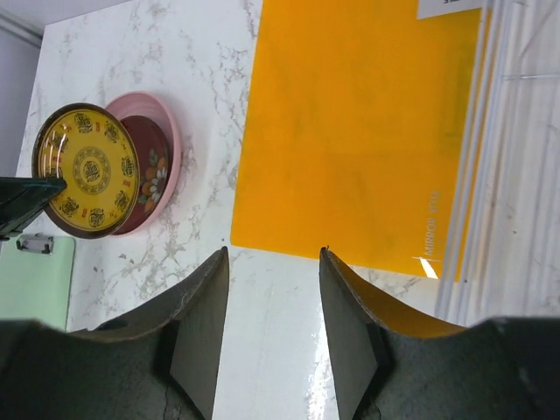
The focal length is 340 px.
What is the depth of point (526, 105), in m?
0.267
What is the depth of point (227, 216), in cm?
39.4
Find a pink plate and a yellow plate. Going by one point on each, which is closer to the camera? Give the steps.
Pink plate: pixel (143, 104), depth ≈ 46.6 cm
Yellow plate: pixel (84, 148), depth ≈ 39.3 cm
Comparison: 39.3 < 46.6
Closer to the camera: yellow plate
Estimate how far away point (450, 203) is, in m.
0.270
